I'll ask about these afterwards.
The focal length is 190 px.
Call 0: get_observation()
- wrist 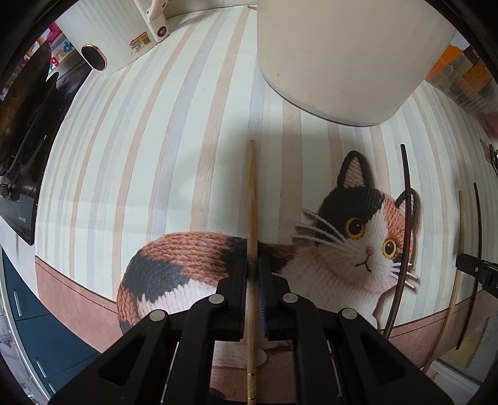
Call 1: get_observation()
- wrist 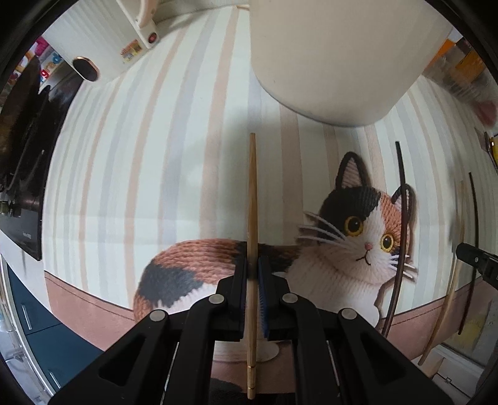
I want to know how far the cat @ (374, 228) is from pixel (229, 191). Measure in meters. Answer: 0.127 metres
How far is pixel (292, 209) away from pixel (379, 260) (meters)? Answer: 0.092 metres
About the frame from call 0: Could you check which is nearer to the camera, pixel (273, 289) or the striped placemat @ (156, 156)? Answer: pixel (273, 289)
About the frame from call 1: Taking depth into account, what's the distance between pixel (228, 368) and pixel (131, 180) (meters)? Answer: 0.200 metres
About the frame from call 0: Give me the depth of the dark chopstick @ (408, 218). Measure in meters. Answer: 0.126 metres
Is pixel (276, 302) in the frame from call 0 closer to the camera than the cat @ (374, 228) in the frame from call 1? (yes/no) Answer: yes
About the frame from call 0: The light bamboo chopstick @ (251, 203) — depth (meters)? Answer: 0.134 metres
